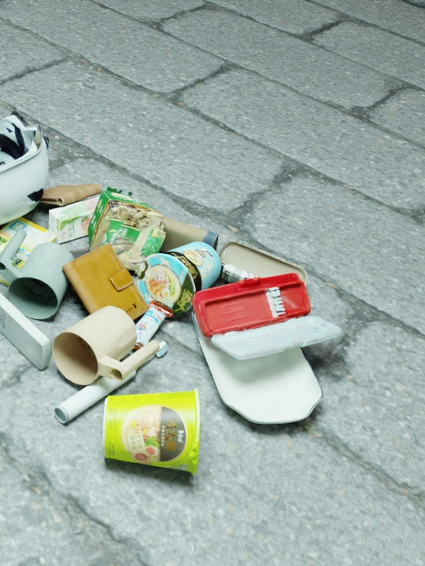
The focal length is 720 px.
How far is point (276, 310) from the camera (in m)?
1.080
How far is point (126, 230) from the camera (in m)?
1.185
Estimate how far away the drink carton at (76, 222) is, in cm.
130.6
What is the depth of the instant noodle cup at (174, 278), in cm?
119.5
